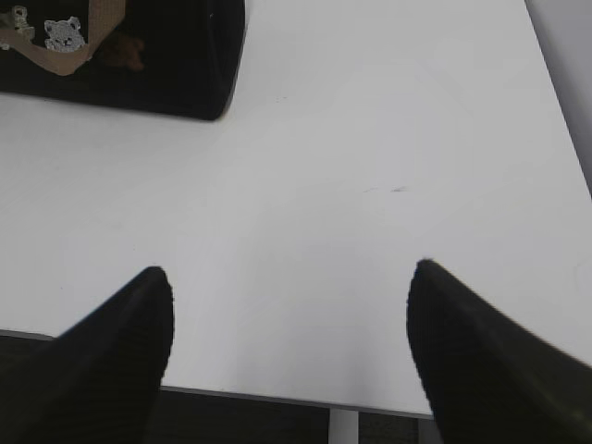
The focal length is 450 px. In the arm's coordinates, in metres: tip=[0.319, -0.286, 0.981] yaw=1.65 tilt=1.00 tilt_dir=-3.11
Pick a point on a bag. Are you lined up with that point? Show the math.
Bag: pixel (177, 66)
Going straight down, the gripper lands at: (268, 418)
Error right in the image ≈ -0.079 m
Error up in the image ≈ 0.249 m
Image right, in the arm's axes = (cos(yaw), sin(yaw)) = (cos(1.65), sin(1.65)) = (-0.079, 0.997)
Image up, in the arm's axes = (-sin(yaw), cos(yaw)) = (-0.997, -0.079)
Move = error right · image right + error up · image up = -0.079 · (-0.079, 0.997) + 0.249 · (-0.997, -0.079) = (-0.242, -0.098) m
Target = tip + move = (0.319, -0.286) + (-0.242, -0.098) = (0.077, -0.384) m
Distance to move = √((-0.242)² + (-0.098)²) = 0.261 m
Lined up (within 0.02 m)? 0.261 ≥ 0.02, so no
